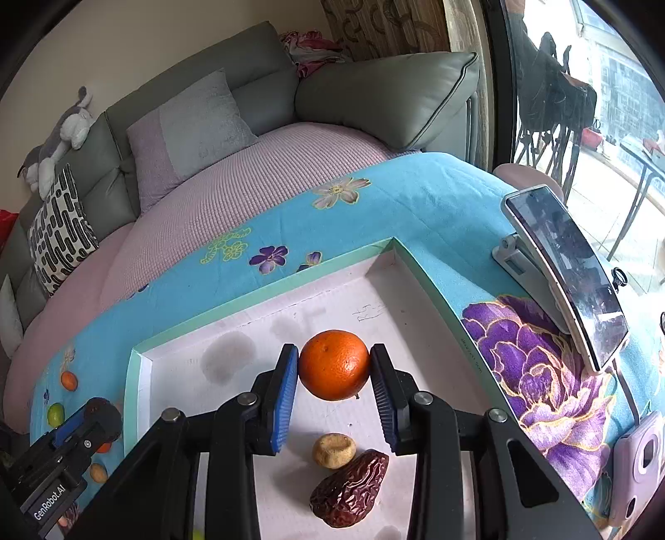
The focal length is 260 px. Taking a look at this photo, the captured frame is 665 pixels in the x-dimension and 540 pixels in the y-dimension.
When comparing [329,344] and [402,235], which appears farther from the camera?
[402,235]

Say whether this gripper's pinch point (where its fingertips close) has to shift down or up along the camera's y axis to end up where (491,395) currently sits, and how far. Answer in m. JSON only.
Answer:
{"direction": "down", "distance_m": 0.030}

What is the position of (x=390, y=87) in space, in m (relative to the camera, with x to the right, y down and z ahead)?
(0.116, -0.393, 0.383)

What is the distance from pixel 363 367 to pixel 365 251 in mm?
122

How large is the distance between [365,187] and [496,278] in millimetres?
212

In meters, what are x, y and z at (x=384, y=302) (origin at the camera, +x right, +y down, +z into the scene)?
(0.044, 0.014, 0.206)

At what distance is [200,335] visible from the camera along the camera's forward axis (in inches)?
8.79

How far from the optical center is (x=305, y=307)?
22.4 centimetres

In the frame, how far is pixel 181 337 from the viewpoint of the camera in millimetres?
218

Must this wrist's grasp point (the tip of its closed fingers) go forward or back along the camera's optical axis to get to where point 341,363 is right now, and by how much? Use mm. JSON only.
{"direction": "back", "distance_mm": 22}

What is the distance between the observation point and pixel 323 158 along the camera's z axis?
1.399ft

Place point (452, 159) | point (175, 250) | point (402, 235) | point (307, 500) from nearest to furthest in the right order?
point (307, 500)
point (402, 235)
point (452, 159)
point (175, 250)

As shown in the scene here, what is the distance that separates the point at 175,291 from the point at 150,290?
7.3 cm

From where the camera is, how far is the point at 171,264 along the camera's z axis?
14.97 inches

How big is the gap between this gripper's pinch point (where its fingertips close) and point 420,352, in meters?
0.08

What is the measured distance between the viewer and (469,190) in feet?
0.89

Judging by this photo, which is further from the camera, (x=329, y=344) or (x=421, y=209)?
(x=421, y=209)

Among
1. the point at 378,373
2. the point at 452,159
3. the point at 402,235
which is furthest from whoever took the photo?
the point at 452,159

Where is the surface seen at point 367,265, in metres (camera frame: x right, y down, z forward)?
(0.032, -0.018, 0.221)

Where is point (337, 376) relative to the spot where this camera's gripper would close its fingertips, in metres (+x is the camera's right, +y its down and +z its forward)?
(0.002, 0.003, -0.024)

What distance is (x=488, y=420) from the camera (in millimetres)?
59

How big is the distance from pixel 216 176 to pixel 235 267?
358 mm

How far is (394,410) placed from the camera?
0.07 meters

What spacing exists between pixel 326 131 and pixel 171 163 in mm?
442

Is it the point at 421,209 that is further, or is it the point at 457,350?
the point at 421,209

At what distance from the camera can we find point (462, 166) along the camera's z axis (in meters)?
0.31

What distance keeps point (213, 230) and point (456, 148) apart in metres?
0.52
